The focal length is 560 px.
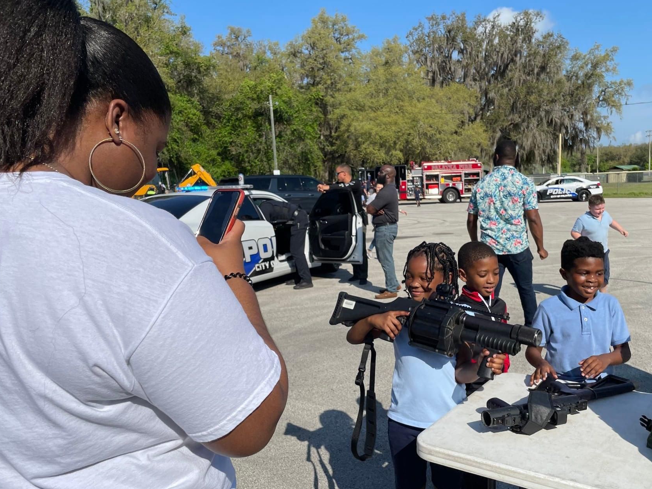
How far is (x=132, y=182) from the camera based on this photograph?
3.82 ft

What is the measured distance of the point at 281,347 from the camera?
600 cm

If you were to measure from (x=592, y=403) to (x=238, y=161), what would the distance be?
115ft

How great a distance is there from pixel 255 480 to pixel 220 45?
58.7 meters

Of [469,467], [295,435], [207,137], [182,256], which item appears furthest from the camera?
[207,137]

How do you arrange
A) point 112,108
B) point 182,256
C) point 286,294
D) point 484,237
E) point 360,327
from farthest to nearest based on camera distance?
point 286,294, point 484,237, point 360,327, point 112,108, point 182,256

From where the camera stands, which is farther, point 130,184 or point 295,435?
point 295,435

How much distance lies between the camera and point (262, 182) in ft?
62.3

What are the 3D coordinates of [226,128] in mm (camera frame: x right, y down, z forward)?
(-6192, -7203, 35154)

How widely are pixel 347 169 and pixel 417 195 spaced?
22.5 m

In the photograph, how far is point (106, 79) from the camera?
107cm

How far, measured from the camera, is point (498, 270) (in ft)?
11.3

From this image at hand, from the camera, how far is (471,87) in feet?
157

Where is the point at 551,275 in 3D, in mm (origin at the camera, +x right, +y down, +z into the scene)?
(3814, 532, 9532)

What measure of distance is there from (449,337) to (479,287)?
161cm

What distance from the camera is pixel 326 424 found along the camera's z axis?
13.7 ft

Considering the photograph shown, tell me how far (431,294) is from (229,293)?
2000 mm

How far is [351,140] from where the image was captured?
40407 mm

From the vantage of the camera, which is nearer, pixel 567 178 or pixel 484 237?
pixel 484 237

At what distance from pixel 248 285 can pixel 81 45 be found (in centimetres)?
56

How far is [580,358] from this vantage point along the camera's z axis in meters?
3.07

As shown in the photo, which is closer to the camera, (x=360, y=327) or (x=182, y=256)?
(x=182, y=256)

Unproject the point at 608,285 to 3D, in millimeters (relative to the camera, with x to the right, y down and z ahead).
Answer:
(4279, 620, 8548)
